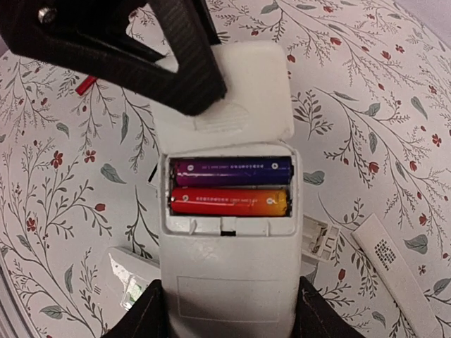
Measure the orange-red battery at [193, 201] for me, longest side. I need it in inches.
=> 1.6 inches.
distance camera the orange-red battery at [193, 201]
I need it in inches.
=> 3.3 inches.
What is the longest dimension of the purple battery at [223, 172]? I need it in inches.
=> 1.7 inches.
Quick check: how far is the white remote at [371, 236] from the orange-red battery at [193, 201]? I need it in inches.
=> 6.6 inches.
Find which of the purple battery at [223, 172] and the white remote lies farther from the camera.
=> The white remote.
